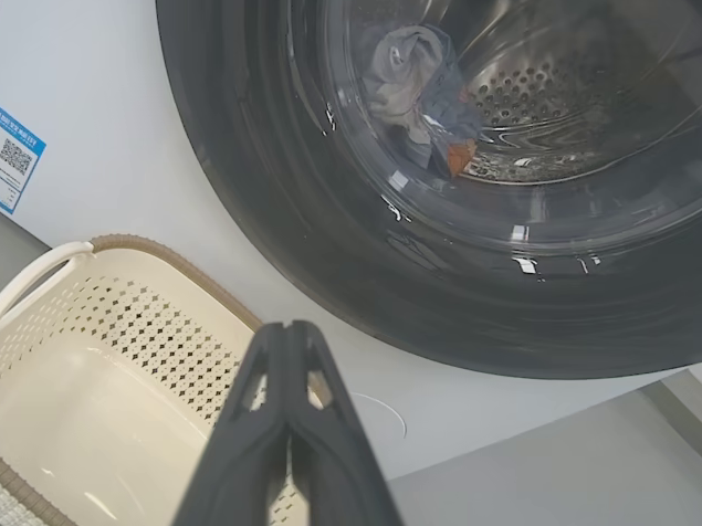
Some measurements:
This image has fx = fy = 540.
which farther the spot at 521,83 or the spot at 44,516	The spot at 521,83
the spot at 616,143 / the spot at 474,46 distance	123mm
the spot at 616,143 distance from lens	397mm
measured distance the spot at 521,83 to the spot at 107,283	372mm
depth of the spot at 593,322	390mm
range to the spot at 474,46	393mm
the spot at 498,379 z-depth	502mm
